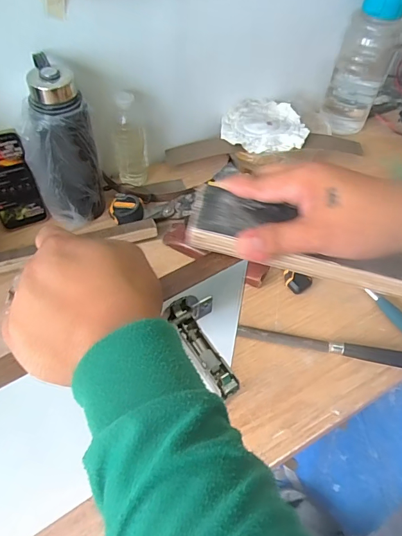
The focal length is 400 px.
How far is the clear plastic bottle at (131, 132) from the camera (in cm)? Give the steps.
Edge pixels: (125, 90), (134, 186)
Real size ≈ 18.6 cm
Size in the image = √((134 - 125)² + (186 - 90)²) = 96 px
Distance from the camera = focal length × real size / size in the image = 400 × 18.6 / 96 = 77.5 cm
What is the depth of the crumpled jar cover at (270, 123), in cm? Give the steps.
Edge pixels: (220, 127), (309, 131)
Real size ≈ 19.2 cm
Size in the image = √((309 - 220)² + (131 - 127)²) = 89 px
Distance from the camera = focal length × real size / size in the image = 400 × 19.2 / 89 = 86.3 cm
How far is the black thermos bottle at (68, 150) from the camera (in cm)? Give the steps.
Edge pixels: (40, 51), (76, 227)
Real size ≈ 29.8 cm
Size in the image = √((76 - 40)² + (227 - 51)²) = 180 px
Distance from the camera = focal length × real size / size in the image = 400 × 29.8 / 180 = 66.2 cm
